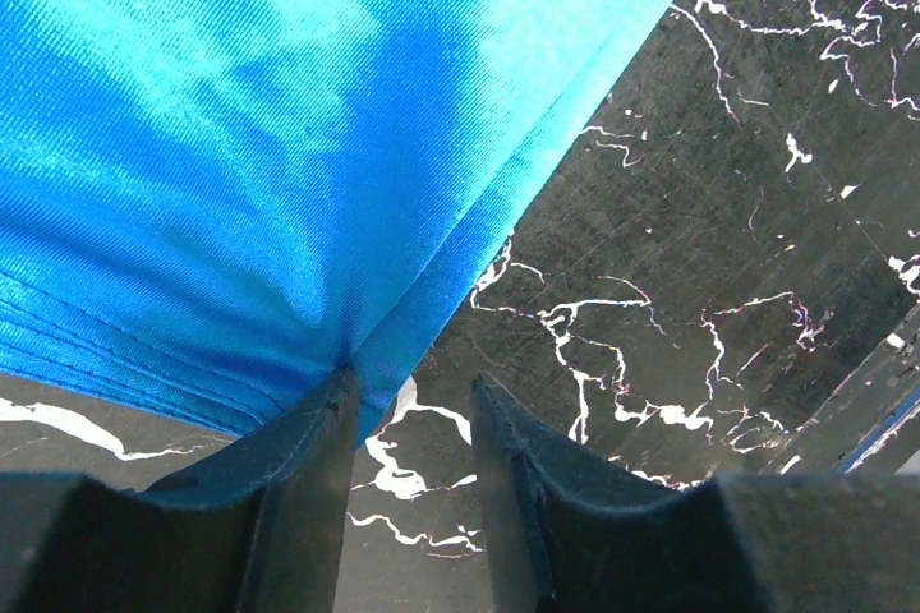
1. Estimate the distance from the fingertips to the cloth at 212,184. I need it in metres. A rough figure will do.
0.07
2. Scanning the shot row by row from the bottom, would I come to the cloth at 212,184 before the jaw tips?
no
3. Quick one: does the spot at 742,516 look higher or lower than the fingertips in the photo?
lower
